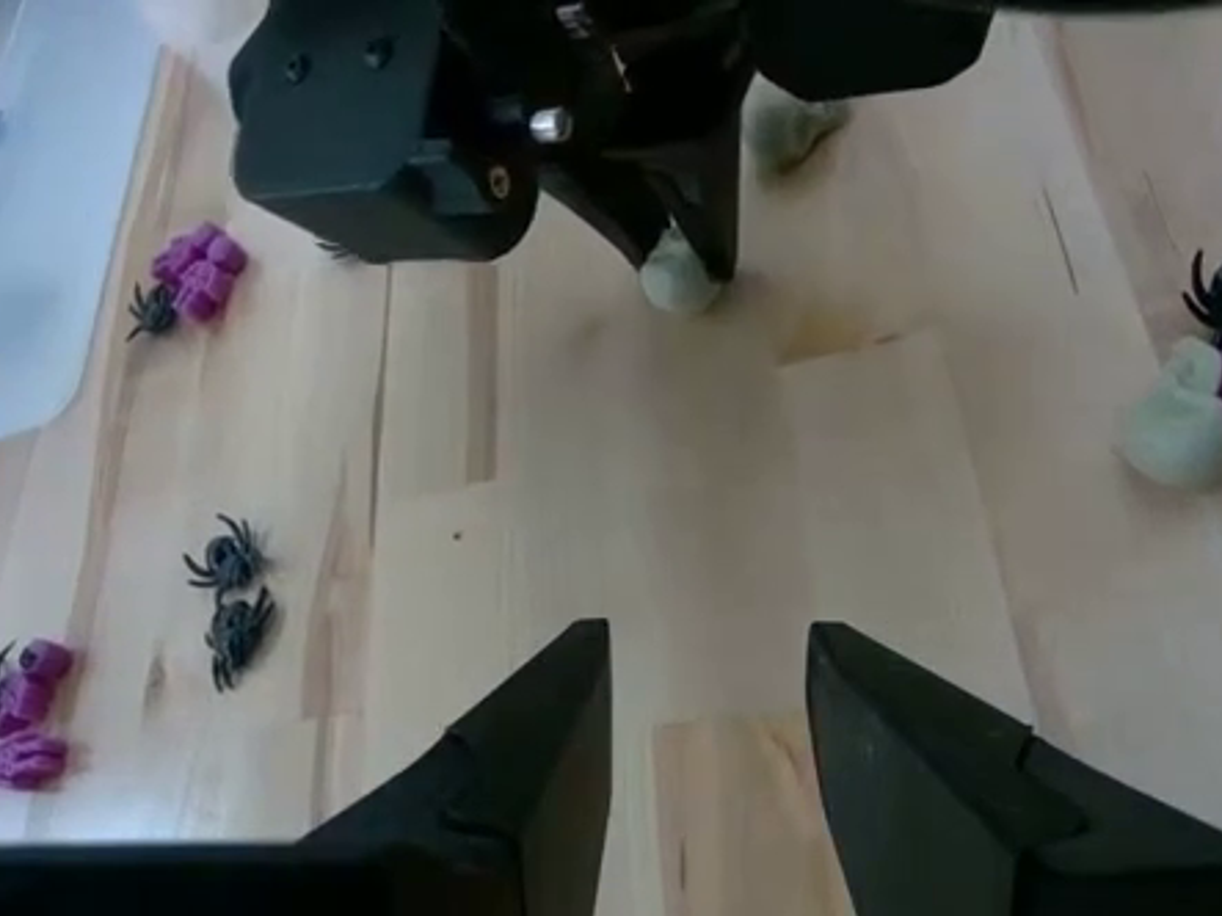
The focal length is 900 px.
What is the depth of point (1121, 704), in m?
0.184
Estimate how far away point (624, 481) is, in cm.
25.1
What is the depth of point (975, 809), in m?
0.065
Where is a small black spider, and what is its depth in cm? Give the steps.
Location: (233, 555)
Endpoints: (204, 587), (249, 531)
Span in the image = √((249 - 204)² + (587 - 531)²) = 72 px
Physical span ≈ 2.4 cm
Depth = focal length · physical span / span in the image = 900 · 2.4 / 72 = 30.0 cm
